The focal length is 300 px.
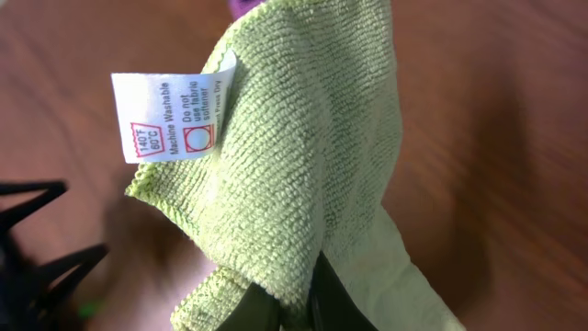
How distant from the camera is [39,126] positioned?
1.463 feet

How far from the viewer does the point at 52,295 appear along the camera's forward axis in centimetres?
25.4

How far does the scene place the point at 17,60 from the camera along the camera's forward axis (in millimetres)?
498

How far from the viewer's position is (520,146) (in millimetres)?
269

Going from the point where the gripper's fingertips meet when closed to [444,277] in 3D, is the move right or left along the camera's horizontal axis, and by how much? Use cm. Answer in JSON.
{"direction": "right", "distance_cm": 13.5}

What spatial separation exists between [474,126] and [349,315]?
28.4 cm

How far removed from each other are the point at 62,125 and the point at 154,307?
0.30 m

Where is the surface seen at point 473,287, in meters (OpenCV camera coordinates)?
(0.157, 0.106, 0.254)

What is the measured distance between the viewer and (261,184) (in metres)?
0.08

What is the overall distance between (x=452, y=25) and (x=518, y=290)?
0.26 meters

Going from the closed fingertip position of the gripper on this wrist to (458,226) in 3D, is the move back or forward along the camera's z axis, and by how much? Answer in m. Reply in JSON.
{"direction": "forward", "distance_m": 0.173}

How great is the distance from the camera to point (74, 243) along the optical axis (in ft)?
1.24

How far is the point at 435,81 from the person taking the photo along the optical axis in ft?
1.00

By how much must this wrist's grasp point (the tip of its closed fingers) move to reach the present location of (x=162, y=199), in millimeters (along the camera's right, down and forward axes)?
(-45, -22, 9)

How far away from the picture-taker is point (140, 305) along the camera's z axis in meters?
0.33

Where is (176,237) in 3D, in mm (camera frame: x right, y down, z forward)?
(-131, 84, 340)

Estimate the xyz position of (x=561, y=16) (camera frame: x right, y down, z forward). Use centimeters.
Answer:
(26.1, -14.3, 28.6)

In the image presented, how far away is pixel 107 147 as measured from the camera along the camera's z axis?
15.77 inches

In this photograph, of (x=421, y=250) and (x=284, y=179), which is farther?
(x=421, y=250)

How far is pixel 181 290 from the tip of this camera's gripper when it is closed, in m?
0.28

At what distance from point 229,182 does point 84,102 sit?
45.9 cm

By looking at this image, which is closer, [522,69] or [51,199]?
[522,69]

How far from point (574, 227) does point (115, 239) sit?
46.7 cm

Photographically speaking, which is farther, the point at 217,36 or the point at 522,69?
the point at 217,36

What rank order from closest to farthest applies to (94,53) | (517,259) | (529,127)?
(517,259), (529,127), (94,53)

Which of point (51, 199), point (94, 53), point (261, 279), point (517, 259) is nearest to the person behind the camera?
point (261, 279)

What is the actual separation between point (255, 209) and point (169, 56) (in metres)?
0.40
